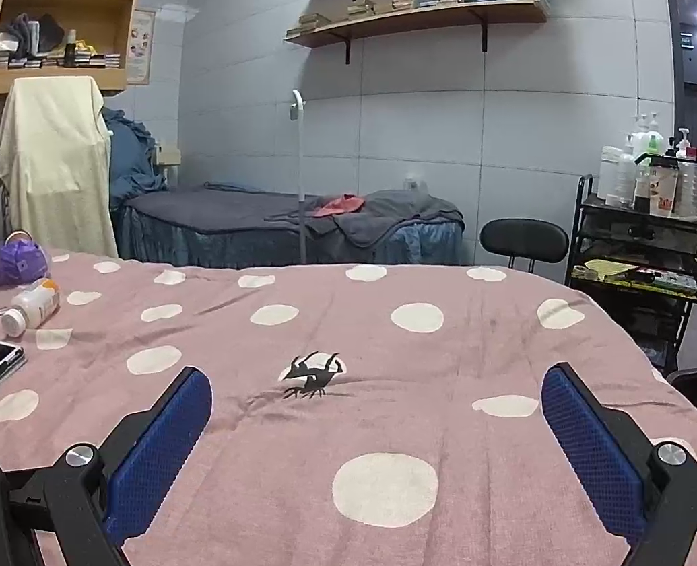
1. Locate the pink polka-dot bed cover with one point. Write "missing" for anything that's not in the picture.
377,340
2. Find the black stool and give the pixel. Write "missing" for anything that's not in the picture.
524,240
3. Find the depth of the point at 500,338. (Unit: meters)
about 0.491 meters
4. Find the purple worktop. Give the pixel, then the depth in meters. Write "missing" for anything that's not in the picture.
missing
